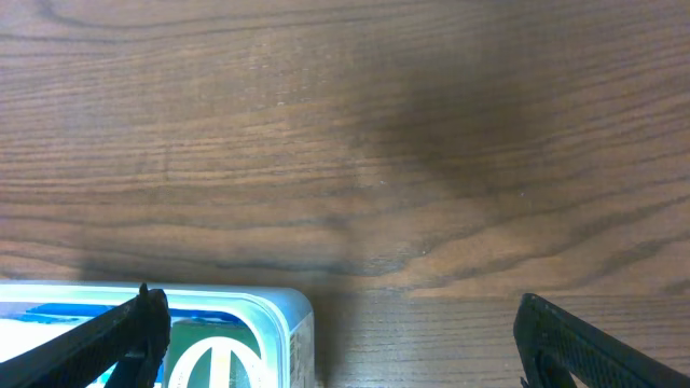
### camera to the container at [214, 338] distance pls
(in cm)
~17.3 cm

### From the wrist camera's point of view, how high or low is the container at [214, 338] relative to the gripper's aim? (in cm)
Down: 6.7 cm

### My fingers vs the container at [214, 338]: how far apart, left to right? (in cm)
Left: 6.4 cm

